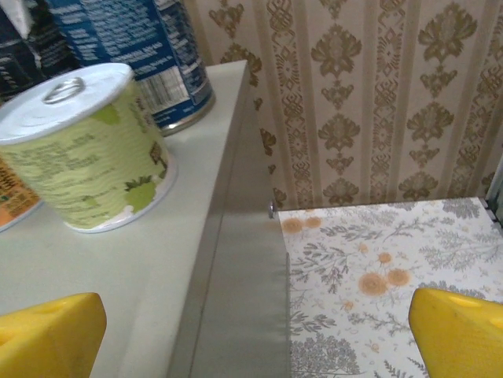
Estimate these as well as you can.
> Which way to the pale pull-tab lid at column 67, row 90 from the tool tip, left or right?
left
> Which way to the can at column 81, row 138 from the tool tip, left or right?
left
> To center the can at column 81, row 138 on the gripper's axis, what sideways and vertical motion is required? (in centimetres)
left by 7.6 centimetres; up by 3.5 centimetres
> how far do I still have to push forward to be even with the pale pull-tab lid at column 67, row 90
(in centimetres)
10.0 centimetres
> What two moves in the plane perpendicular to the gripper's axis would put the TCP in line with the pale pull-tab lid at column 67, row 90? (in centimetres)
left by 10.0 centimetres; up by 5.1 centimetres
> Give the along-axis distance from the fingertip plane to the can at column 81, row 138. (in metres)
0.061 metres
